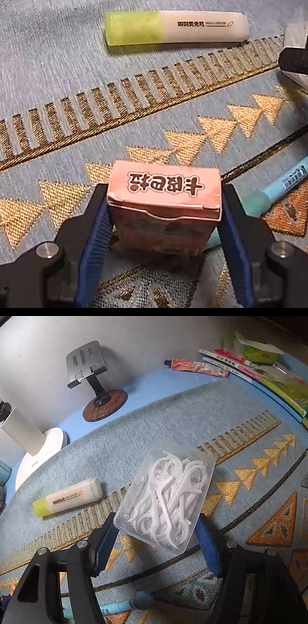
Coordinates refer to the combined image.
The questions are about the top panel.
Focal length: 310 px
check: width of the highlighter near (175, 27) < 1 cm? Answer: No.
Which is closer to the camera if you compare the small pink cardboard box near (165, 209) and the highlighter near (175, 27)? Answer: small pink cardboard box
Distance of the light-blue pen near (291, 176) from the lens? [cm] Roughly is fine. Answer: 19
